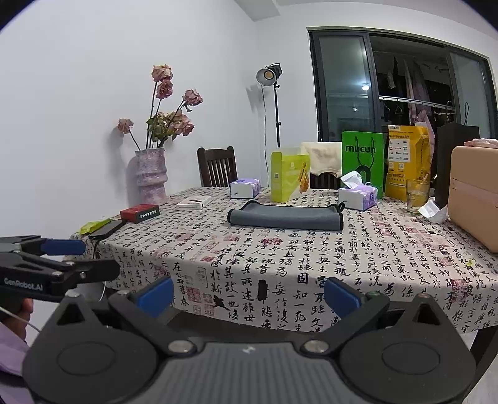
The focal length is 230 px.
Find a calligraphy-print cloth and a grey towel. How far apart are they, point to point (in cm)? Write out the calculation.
Calligraphy-print cloth: pixel (246, 275), depth ≈ 38.6 cm
Grey towel: pixel (253, 215), depth ≈ 58.7 cm
Gap in the image plane ≈ 11.1 cm
Depth gap = 58.7 - 38.6 = 20.1 cm
Straight-line distance = sqrt(gap in the image plane^2 + depth gap^2) = sqrt(11.1^2 + 20.1^2) = 23.0 cm
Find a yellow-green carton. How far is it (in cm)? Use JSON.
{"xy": [289, 164], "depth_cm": 80.0}
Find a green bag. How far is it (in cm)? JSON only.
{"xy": [362, 148], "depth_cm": 80.2}
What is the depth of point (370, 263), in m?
0.365
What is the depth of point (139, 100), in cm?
83.9
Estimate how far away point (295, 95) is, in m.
2.030
